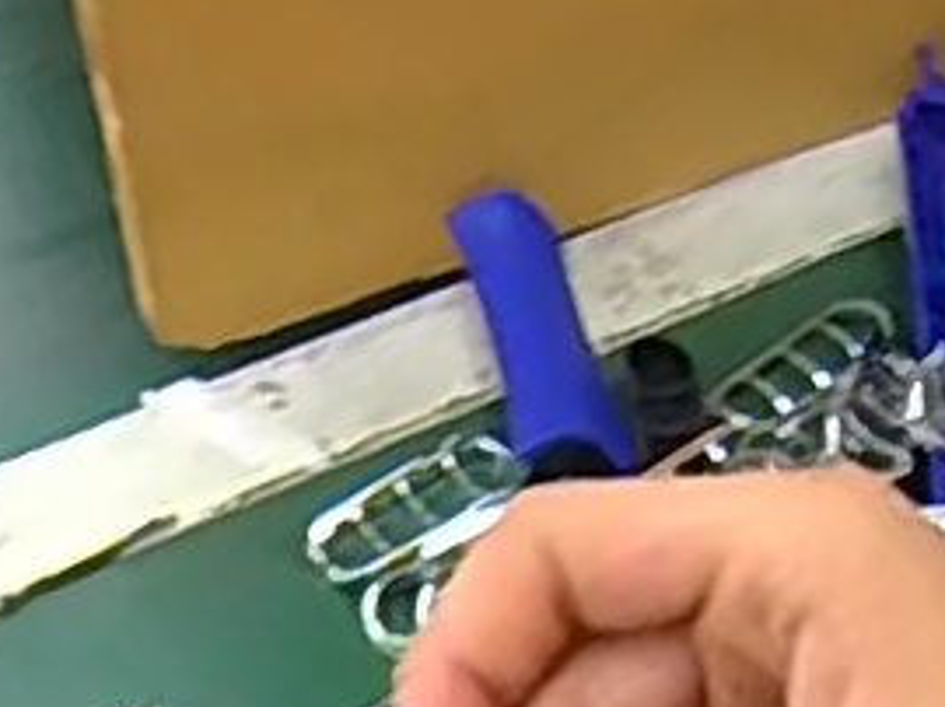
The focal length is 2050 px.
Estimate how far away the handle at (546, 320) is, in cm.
47.2
